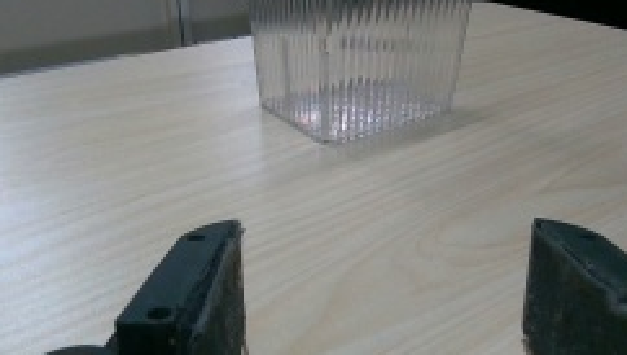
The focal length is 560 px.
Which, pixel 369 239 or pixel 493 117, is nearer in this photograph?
pixel 369 239

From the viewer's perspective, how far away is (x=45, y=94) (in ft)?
1.271

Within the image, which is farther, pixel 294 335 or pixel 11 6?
pixel 11 6

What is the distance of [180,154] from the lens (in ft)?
1.007

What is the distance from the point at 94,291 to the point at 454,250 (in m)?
0.140

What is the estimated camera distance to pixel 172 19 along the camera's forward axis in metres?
1.620

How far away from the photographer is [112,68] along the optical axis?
43.9 cm

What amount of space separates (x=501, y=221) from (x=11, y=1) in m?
1.447

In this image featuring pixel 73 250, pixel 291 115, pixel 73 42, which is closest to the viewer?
pixel 73 250

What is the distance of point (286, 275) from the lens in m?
0.214

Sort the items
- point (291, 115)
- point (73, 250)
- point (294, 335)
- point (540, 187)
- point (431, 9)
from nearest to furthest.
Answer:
point (294, 335), point (73, 250), point (540, 187), point (431, 9), point (291, 115)

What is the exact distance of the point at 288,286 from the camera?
20.7 cm

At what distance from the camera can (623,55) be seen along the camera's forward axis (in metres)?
0.492

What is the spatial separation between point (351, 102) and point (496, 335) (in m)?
0.162

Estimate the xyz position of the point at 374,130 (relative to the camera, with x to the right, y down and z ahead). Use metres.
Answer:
(0.036, -0.027, 0.328)

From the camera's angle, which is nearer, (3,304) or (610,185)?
(3,304)

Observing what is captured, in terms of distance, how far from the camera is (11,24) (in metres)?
1.401

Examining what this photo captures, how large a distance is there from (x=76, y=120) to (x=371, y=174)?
0.609ft

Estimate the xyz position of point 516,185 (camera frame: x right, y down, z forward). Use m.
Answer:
(0.102, 0.004, 0.278)

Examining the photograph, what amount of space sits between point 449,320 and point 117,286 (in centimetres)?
12.0

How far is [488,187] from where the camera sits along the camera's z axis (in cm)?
27.6

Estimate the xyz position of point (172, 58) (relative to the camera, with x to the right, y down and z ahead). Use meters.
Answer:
(-0.112, -0.094, 0.465)

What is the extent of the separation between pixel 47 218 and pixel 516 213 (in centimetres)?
20.9
